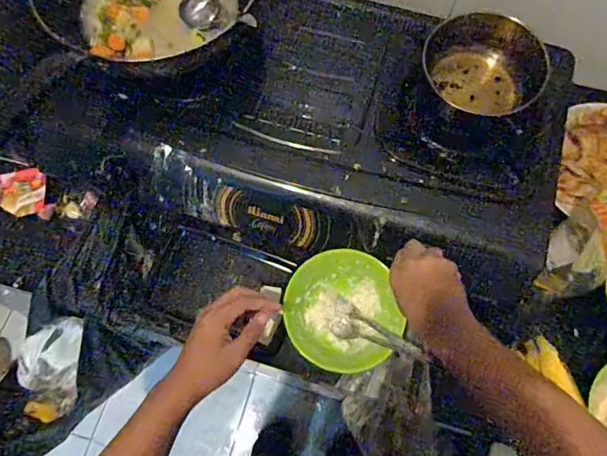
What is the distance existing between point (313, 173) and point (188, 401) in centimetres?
30.9

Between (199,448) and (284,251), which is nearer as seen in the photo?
(284,251)

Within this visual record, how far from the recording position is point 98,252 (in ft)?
2.191

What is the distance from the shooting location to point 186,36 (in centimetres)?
61.5

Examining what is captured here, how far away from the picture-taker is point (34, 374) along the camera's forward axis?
71.3 centimetres

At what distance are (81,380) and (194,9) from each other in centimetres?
57.3

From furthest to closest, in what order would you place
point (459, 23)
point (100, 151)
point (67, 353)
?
point (67, 353) > point (100, 151) > point (459, 23)

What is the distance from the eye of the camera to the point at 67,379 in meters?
0.756

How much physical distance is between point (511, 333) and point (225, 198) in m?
0.418

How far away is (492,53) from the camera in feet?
1.915

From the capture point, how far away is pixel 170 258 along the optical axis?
67.4 cm

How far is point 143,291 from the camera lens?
67.1 centimetres

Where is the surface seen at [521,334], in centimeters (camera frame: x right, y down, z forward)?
(28.5, 14.0, 60.6)

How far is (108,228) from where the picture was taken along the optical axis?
0.664 meters

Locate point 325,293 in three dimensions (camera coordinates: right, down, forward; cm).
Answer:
(3.0, 9.1, 64.5)

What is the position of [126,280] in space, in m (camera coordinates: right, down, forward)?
(-0.254, 0.076, 0.666)

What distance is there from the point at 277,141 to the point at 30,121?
37.1cm

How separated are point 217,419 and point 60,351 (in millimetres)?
773

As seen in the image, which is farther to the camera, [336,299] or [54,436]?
[54,436]

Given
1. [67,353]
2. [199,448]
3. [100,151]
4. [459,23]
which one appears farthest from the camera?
[199,448]

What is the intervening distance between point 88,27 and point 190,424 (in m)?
1.092

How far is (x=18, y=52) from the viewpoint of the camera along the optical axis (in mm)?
604

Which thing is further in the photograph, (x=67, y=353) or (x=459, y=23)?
(x=67, y=353)
